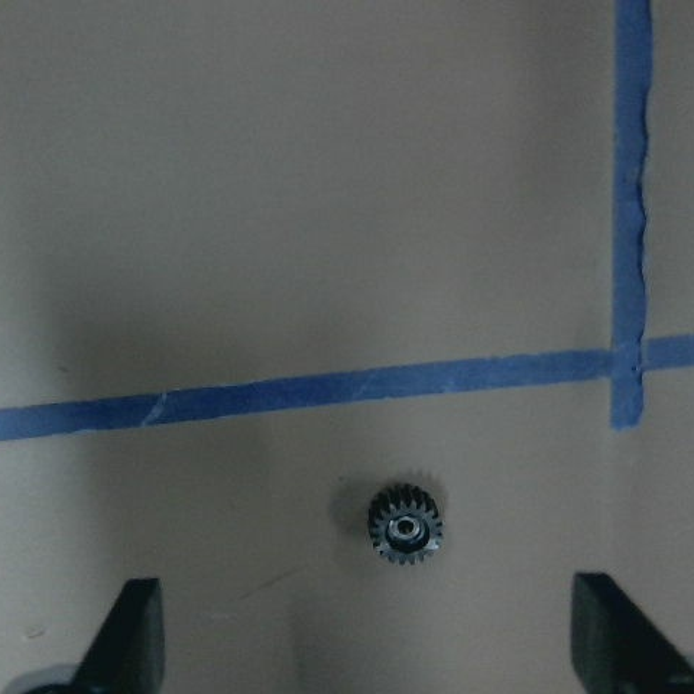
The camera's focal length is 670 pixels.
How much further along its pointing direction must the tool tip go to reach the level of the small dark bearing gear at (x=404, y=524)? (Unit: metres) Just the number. 0.046
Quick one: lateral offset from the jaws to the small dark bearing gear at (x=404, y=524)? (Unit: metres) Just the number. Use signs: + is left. -0.016
